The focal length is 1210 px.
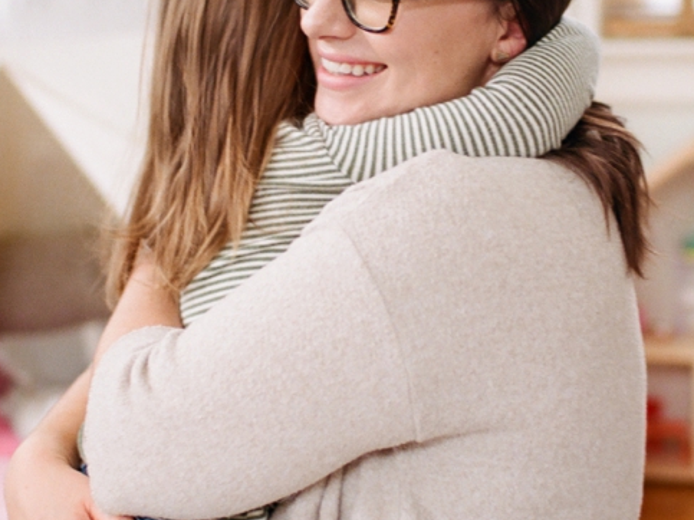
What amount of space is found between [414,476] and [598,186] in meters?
0.26

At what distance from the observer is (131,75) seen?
205 centimetres

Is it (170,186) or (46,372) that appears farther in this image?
(46,372)

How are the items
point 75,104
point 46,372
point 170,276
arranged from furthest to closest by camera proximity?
point 46,372, point 75,104, point 170,276

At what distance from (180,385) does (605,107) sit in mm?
458

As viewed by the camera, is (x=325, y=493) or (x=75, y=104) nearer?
(x=325, y=493)

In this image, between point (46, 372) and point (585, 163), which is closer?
point (585, 163)

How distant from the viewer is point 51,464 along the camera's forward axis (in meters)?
1.08

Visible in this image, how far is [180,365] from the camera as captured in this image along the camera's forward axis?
85cm

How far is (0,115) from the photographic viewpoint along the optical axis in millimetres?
2524

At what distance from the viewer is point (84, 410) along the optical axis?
1179mm

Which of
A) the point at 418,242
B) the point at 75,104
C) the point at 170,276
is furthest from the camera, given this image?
the point at 75,104

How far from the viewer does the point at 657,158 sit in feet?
9.45

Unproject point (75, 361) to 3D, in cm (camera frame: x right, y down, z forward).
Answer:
(-55, 20, 249)

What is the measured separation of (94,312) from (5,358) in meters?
0.20

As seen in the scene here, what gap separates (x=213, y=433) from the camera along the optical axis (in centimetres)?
84

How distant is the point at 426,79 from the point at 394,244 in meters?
0.22

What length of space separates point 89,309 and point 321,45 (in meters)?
1.66

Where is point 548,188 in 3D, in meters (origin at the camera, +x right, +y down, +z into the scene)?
(0.15, -0.05, 0.88)

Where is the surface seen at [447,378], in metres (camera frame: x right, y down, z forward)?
(0.07, 0.08, 0.84)

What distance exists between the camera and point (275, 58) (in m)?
1.10

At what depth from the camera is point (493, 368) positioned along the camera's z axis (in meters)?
0.85

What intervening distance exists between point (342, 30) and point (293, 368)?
0.30 meters
